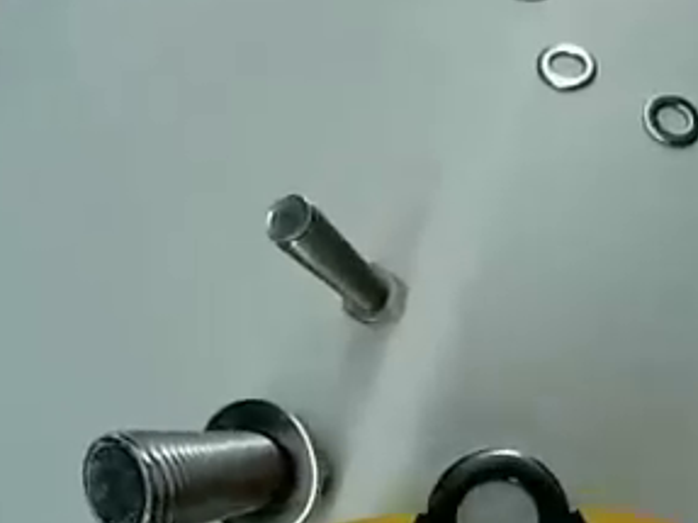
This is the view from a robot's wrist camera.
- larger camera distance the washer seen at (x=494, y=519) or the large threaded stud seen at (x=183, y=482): The washer
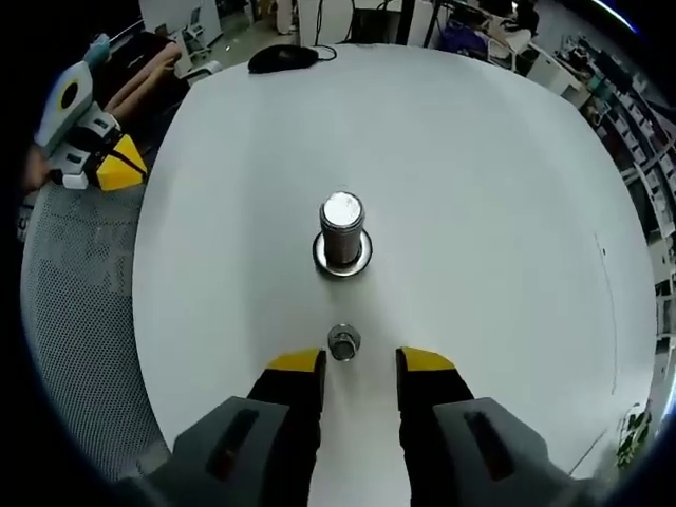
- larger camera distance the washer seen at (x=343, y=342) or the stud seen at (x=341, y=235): The washer
